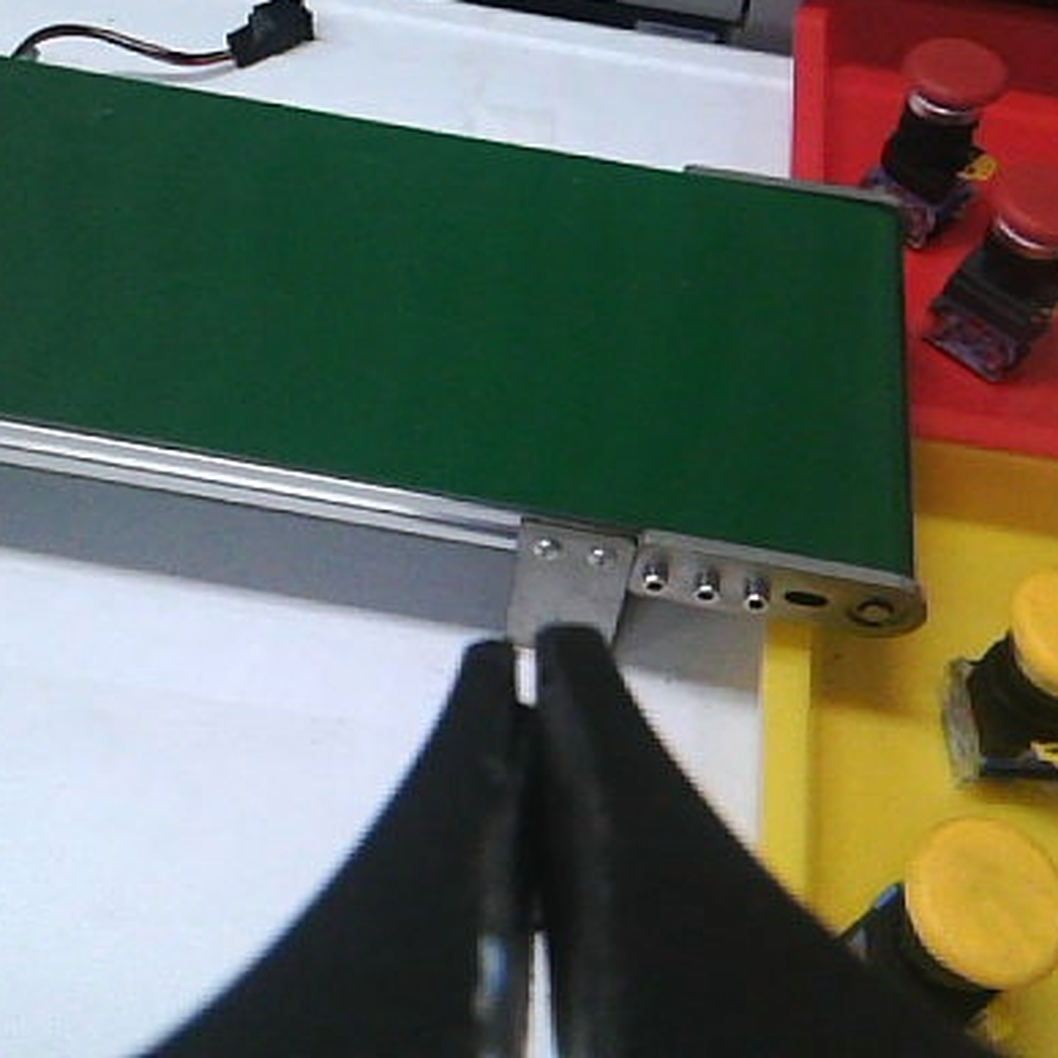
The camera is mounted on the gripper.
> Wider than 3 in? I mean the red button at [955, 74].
No.
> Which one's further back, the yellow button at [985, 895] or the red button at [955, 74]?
The red button is farther.
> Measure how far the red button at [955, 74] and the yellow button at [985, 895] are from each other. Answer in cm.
That's roughly 30.1 cm.
